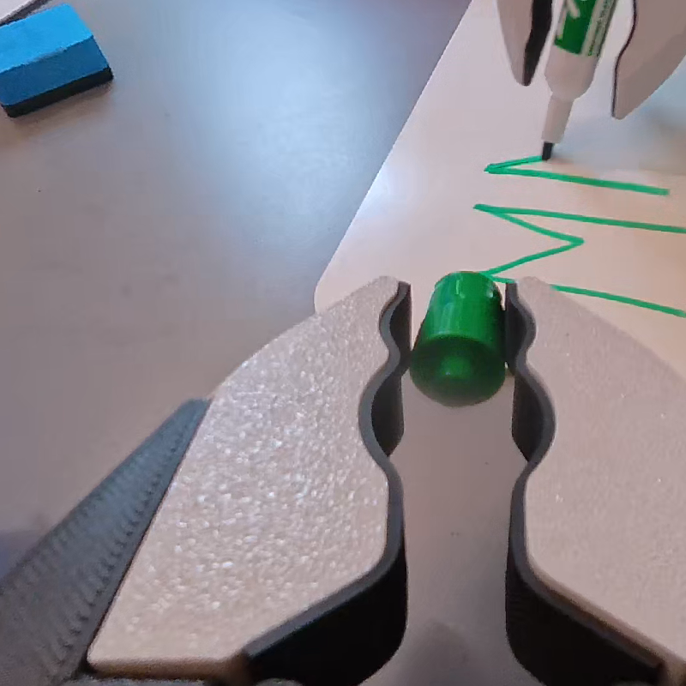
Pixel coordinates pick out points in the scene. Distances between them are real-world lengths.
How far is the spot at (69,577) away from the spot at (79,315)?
0.19 meters
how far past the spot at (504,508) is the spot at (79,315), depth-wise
0.08 meters
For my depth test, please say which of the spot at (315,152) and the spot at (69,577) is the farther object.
the spot at (315,152)
